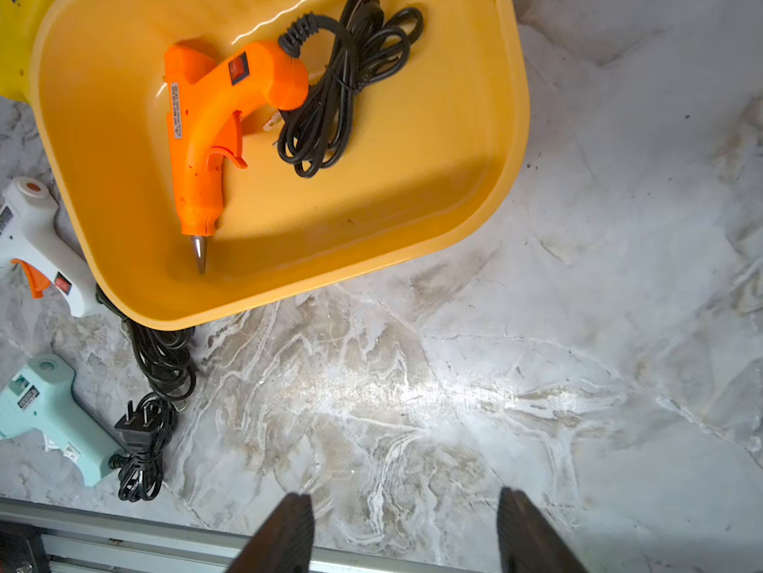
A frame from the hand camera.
- A sideways reach starts at the orange gun @ 261,76 and ends at the light blue gun @ 33,403. Which image direction is that, left or right?
Options: left | right
- left
- If you scanned the image starting at its right edge, which would you reach last, the orange gun @ 261,76 or the light blue gun @ 33,403?
Options: the light blue gun | the orange gun
- the light blue gun
- Which half of the picture would contain the yellow glue gun @ 25,6, right or left, after a flip that keeps the top and bottom edges where they are?
Options: right | left
- right
